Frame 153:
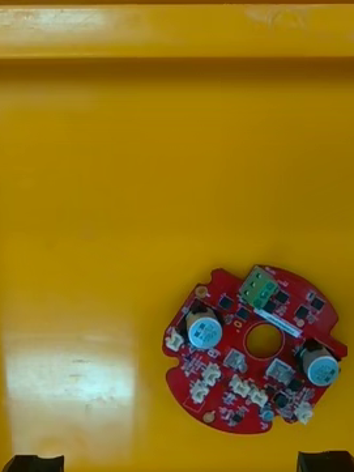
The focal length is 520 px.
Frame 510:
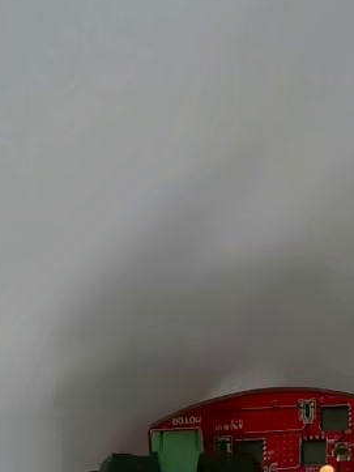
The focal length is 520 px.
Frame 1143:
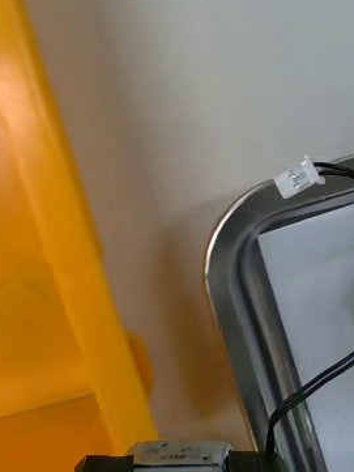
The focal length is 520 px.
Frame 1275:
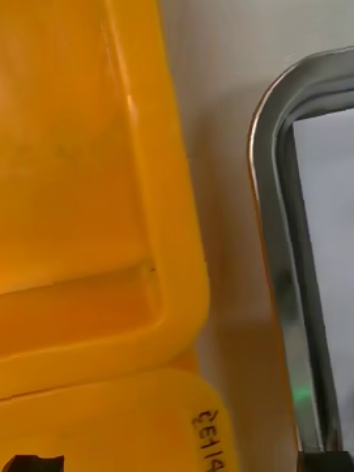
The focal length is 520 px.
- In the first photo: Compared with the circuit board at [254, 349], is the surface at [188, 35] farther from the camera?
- no
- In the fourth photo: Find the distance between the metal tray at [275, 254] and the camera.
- approx. 21.4 centimeters
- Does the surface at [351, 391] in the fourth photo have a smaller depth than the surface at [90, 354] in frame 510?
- no
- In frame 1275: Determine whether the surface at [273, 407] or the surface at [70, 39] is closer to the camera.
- the surface at [70, 39]
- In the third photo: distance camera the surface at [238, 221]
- approx. 20.2 centimeters
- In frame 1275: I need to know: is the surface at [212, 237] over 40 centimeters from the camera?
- no
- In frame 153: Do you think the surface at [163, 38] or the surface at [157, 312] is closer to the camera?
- the surface at [163, 38]
